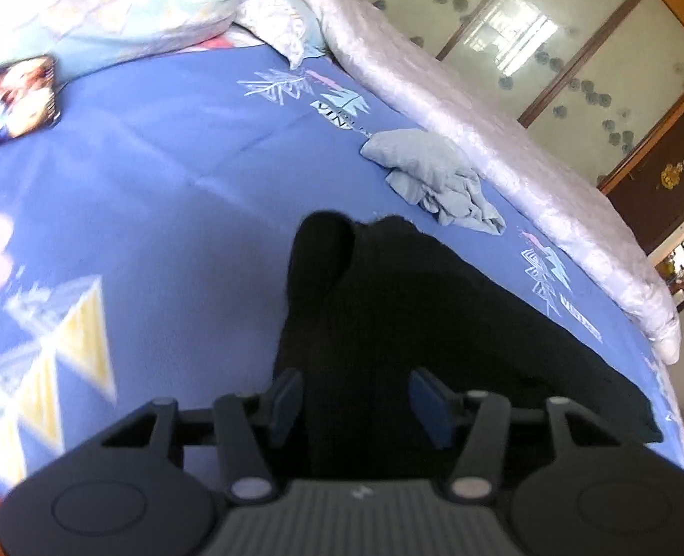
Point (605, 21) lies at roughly 1387 mm from the camera.
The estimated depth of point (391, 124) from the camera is 714 mm.
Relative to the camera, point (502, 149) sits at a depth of 895 mm.
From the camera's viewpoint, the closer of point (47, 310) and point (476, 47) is point (47, 310).
